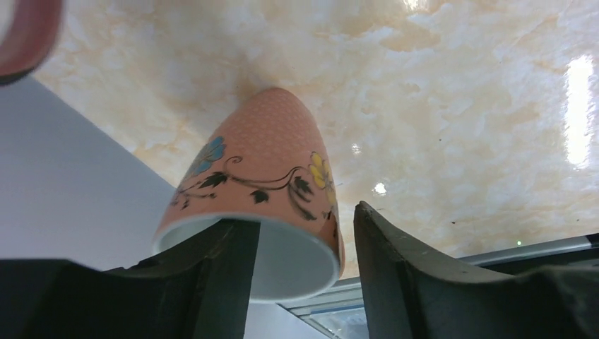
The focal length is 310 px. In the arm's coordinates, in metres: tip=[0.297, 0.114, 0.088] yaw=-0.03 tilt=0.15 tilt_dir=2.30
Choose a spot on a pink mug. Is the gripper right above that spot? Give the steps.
Pink mug: pixel (27, 44)
Going straight down, the gripper lands at: (316, 122)
Error right in the picture ≈ -0.091 m
Error up in the picture ≈ 0.078 m
Picture right, in the arm's axes = (cos(yaw), sin(yaw)) = (cos(-0.03), sin(-0.03)) = (1.000, -0.030)
Picture up, in the arm's axes = (-sin(yaw), cos(yaw)) = (0.030, 1.000)
Move = error right · picture right + error up · picture up = -0.091 · (1.000, -0.030) + 0.078 · (0.030, 1.000) = (-0.089, 0.081) m
Goal = tip + move = (0.297, 0.114) + (-0.089, 0.081) = (0.208, 0.195) m
Length of the move = √((-0.089)² + 0.081²) = 0.120 m
Lined up (within 0.02 m)? 0.120 ≥ 0.02, so no
